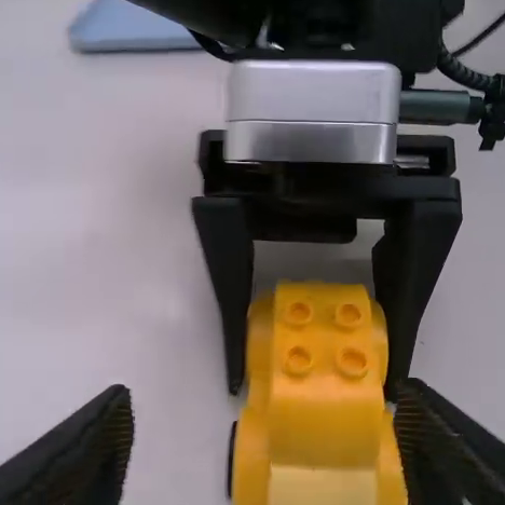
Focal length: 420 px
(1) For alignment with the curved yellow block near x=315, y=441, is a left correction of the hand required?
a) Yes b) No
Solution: b
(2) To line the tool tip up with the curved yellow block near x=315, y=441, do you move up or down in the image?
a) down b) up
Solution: a
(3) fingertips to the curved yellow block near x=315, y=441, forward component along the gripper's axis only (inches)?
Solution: 0.5 in
